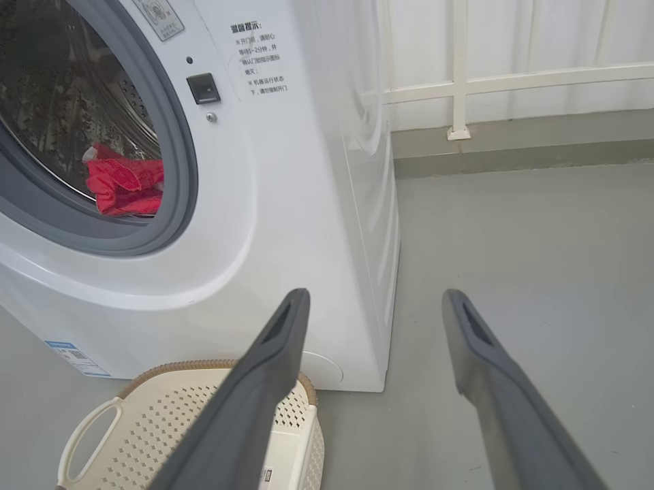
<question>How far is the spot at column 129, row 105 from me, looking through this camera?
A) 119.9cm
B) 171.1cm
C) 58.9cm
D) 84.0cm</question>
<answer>C)</answer>
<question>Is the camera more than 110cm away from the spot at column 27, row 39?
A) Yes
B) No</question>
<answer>B)</answer>
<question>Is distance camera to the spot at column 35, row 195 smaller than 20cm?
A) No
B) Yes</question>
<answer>A)</answer>
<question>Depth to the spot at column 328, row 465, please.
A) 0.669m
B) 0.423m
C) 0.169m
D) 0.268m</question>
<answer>B)</answer>
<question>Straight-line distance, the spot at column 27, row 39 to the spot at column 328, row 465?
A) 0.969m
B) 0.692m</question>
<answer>B)</answer>
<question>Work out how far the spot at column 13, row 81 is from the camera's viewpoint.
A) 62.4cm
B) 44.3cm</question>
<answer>B)</answer>
